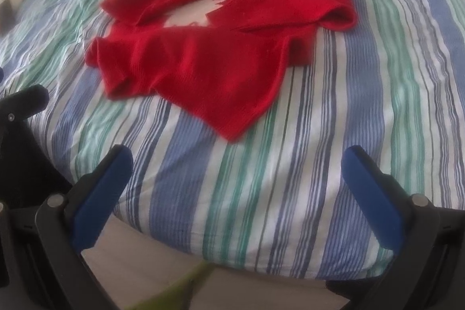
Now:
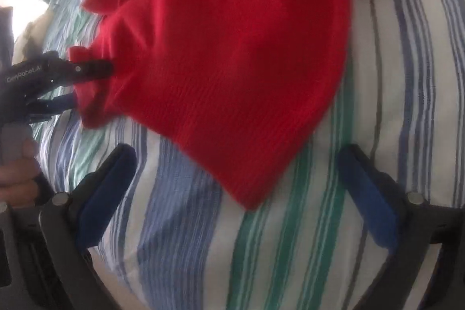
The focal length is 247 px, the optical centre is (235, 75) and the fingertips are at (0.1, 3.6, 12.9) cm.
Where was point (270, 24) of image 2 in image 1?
[249, 73]
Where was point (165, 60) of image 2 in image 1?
[191, 74]
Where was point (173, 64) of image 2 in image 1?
[196, 77]
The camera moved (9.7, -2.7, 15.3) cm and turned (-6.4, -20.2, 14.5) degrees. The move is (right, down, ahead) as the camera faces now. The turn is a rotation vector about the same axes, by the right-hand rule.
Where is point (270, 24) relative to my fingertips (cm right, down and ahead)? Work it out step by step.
Same point in image 1: (249, 73)
Lens distortion: small
Without the rotation = (249, 73) rotated by (6.4, 20.2, -14.5) degrees = (337, 28)
Disparity in x = 337 - 270 = 67 px
Pixels from centre = 337 - 235 = 102 px
Depth = (focal length * move right - pixels from centre * move ahead) / disparity = (247 * 9.7 - 102 * 15.3) / 67 = (2395.9 - 1560.6) / 67 = 835.3 / 67 = 12.5 cm
Right of the camera = (x - centre x) * depth / focal length = (270 - 235) * 12.5 / 247 = 1.8 cm
Down from the camera = (y - centre y) * depth / focal length = (24 - 75) * 12.5 / 247 = -2.6 cm
Offset = (right, down, depth) - fingertips = (1.8, -2.6, 12.5) - (0.1, 3.6, 12.9) = (1.7, -6.2, -0.4) cm
If I closed now, would that point be between the fingertips? no
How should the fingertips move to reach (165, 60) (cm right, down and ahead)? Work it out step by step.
Same point in image 1: (191, 74)
Lens distortion: small
Without the rotation = (191, 74) rotated by (6.4, 20.2, -14.5) degrees = (276, 46)
Disparity in x = 276 - 165 = 111 px
Pixels from centre = 276 - 235 = 41 px
Depth = (focal length * move right - pixels from centre * move ahead) / disparity = (247 * 9.7 - 41 * 15.3) / 111 = (2395.9 - 627.3) / 111 = 1768.6 / 111 = 15.9 cm
Right of the camera ~ -4.7 cm
Down from the camera ~ -1.0 cm
Offset = (right, down, depth) - fingertips = (-4.7, -1.0, 15.9) - (0.1, 3.6, 12.9) = (-4.8, -4.6, 3.0) cm
If I closed now, would that point be between the fingertips? no
